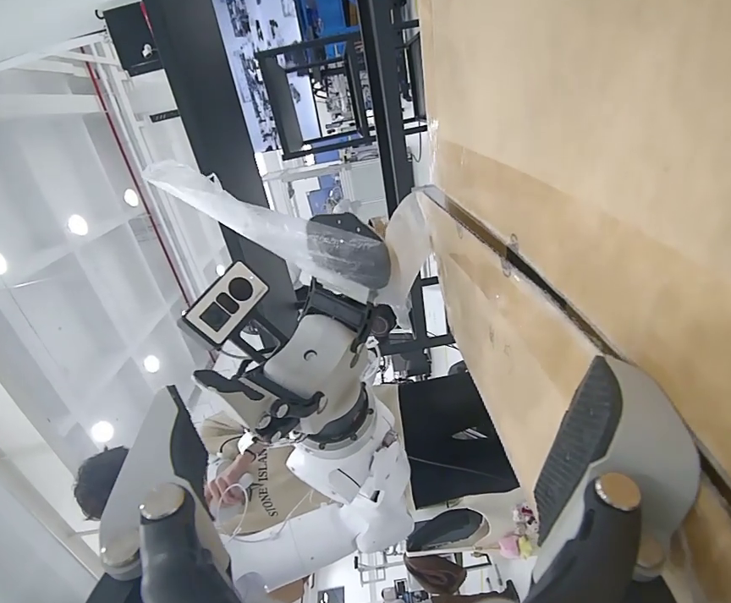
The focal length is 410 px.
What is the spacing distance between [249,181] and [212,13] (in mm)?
338

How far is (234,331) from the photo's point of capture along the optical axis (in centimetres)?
31.1

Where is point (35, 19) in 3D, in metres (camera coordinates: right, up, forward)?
(-2.479, 2.116, 3.215)

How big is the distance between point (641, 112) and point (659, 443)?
7.1 centimetres

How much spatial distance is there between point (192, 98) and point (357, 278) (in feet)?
2.04

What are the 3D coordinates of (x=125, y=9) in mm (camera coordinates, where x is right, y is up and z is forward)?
(-1790, 2166, 3228)

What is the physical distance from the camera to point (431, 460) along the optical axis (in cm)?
84.8

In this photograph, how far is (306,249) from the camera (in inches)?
10.19

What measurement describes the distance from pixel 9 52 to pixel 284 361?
4.54m

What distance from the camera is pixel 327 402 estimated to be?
0.26 metres

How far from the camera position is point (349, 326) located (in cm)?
26.4

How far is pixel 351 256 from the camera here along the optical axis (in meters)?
0.24

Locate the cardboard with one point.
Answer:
(674, 154)

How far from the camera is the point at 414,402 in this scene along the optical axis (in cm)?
92.9

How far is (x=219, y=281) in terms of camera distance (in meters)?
0.32
